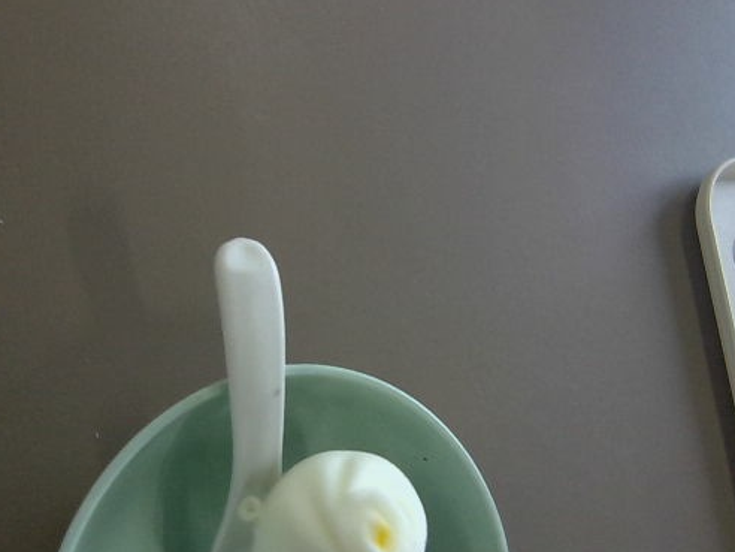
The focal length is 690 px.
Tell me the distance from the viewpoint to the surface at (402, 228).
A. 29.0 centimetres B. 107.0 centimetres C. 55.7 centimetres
A
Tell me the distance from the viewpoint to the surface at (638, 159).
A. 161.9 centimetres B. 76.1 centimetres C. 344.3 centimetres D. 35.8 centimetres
D
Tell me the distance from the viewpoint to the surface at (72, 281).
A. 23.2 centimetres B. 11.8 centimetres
A
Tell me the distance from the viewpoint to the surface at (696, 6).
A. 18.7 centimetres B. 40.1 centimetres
B
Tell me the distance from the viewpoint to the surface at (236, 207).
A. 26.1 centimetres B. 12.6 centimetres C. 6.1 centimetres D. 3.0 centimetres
A
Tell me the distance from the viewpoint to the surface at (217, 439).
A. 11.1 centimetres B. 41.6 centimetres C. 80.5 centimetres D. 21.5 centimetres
D
